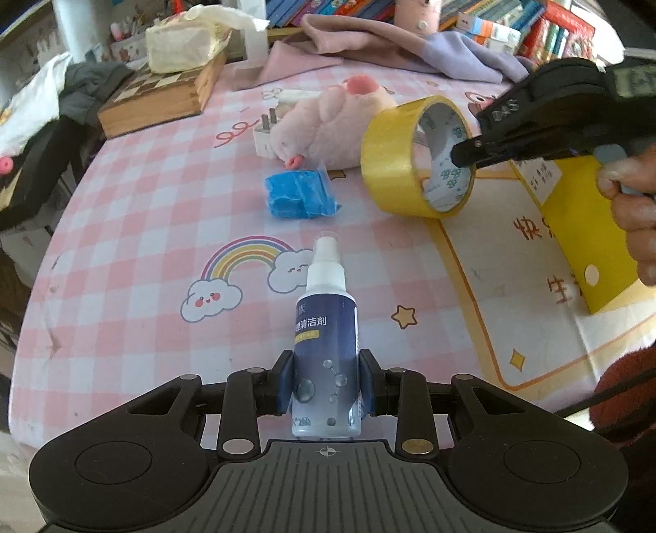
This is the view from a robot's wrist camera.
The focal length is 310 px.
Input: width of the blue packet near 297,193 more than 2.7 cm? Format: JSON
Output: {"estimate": true}
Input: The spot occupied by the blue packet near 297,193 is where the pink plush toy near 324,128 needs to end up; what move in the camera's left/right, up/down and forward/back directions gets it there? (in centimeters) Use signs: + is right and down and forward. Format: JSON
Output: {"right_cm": -1.9, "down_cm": 5.2, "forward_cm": 0.3}
